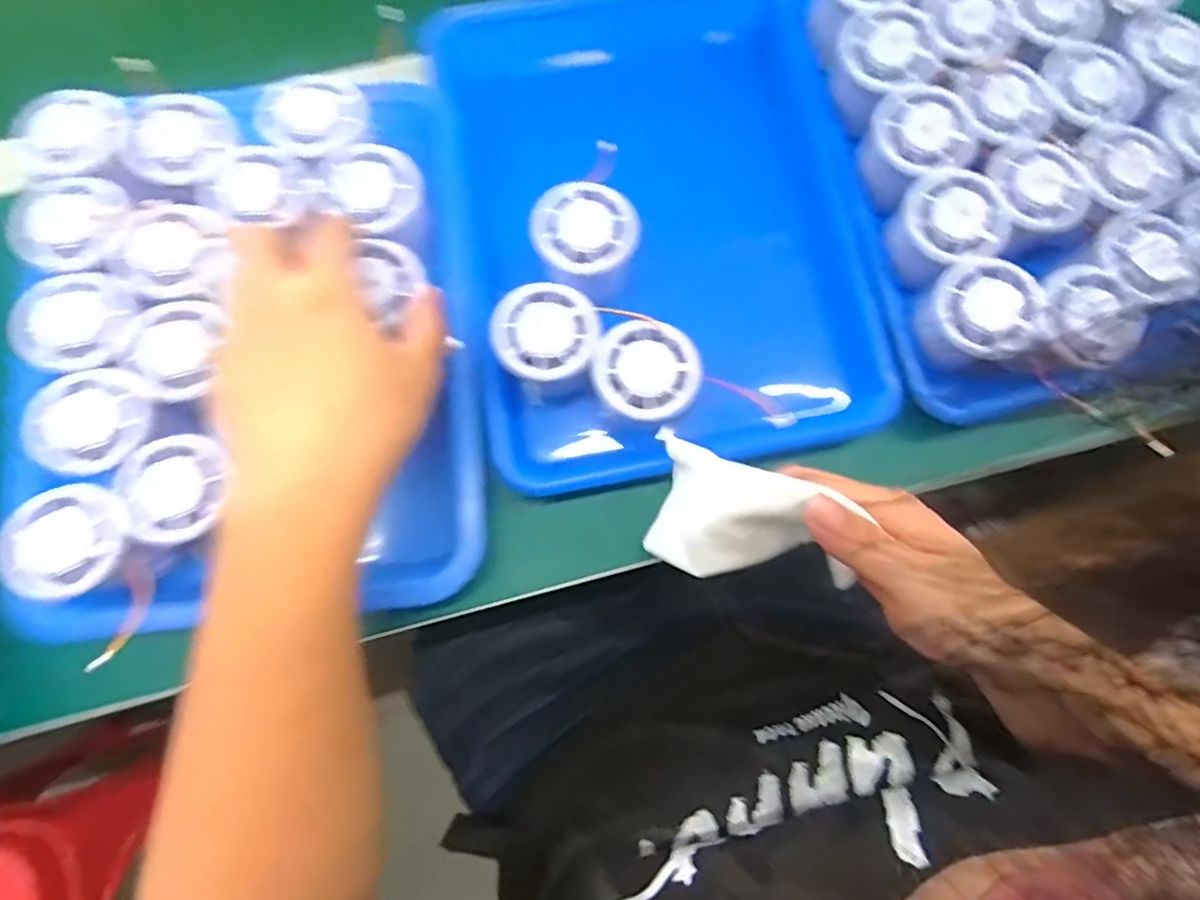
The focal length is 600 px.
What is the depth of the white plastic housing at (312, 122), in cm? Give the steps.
Opposite edges: (254, 116), (369, 116)
Real size ≈ 6.9 cm
Size in the image = 369 - 254 = 115 px
Distance = focal length * real size / size in the image = 600 * 6.9 / 115 = 36.0 cm
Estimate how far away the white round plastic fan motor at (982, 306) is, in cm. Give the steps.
Opposite edges: (914, 313), (1046, 312)
Real size ≈ 7.8 cm
Size in the image = sqrt((1046 - 914)^2 + (313 - 312)^2) = 132 px
Distance = focal length * real size / size in the image = 600 * 7.8 / 132 = 35.5 cm
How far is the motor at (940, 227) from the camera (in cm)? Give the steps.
Opposite edges: (885, 247), (1004, 200)
Real size ≈ 7.9 cm
Size in the image = sqrt((1004 - 885)^2 + (247 - 200)^2) = 128 px
Distance = focal length * real size / size in the image = 600 * 7.9 / 128 = 37.0 cm
